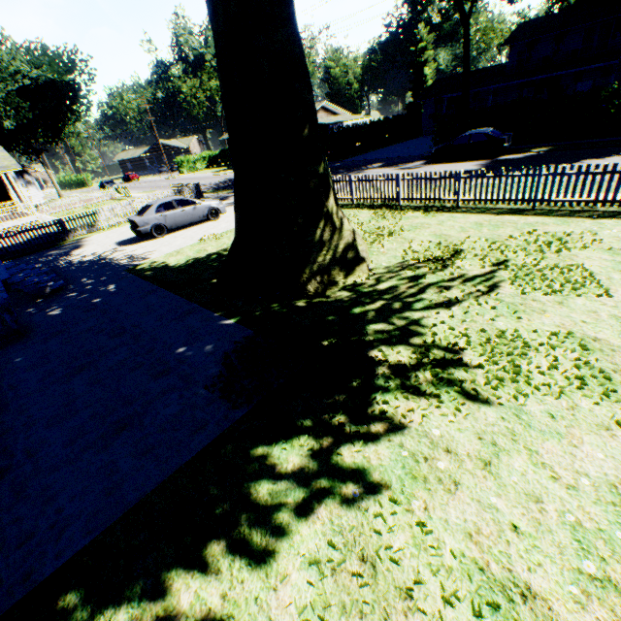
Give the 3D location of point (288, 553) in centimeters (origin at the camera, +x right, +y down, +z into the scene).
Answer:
(-21, 238, 304)

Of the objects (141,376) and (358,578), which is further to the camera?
(141,376)

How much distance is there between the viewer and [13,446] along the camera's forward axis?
192 inches

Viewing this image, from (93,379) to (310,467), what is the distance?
15.9 feet

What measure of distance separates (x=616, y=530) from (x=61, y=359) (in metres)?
9.33

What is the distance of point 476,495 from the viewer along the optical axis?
10.6 ft

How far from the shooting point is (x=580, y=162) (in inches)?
598

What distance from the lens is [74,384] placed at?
604cm

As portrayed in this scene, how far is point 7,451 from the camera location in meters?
4.80

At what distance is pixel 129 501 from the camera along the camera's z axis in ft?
12.4

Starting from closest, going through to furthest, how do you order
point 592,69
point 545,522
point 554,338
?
point 545,522
point 554,338
point 592,69

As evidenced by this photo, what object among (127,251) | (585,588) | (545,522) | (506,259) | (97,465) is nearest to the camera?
(585,588)

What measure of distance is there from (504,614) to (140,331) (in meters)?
7.79

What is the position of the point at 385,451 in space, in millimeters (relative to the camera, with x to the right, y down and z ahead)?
(919, 1726, 3795)

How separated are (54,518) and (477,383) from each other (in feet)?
18.6

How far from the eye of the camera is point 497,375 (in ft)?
14.5

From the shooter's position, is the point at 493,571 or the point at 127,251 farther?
the point at 127,251

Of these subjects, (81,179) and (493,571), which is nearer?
(493,571)

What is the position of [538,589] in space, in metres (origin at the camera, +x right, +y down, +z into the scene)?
(1.86, 2.28, 2.54)

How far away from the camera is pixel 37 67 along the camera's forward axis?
27.3 meters

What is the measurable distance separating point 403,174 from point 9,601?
1490cm

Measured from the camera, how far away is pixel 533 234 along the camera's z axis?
8.70 meters

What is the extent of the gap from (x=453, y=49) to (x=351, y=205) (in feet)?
297
